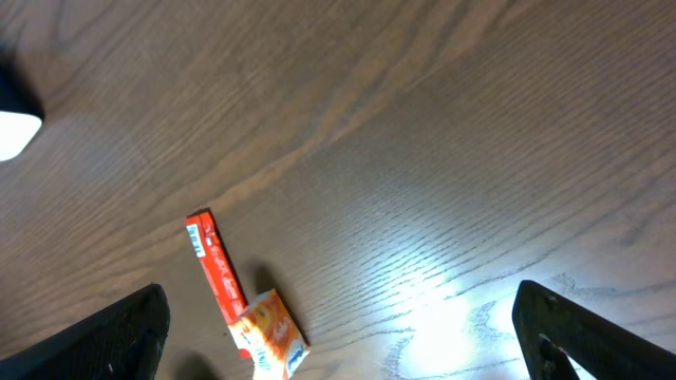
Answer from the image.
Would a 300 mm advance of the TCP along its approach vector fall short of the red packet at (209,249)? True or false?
False.
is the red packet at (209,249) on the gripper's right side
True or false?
False.
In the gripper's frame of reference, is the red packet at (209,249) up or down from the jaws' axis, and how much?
Down by 124 mm.
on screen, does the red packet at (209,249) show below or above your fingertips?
Above.
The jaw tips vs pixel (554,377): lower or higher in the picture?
Higher.
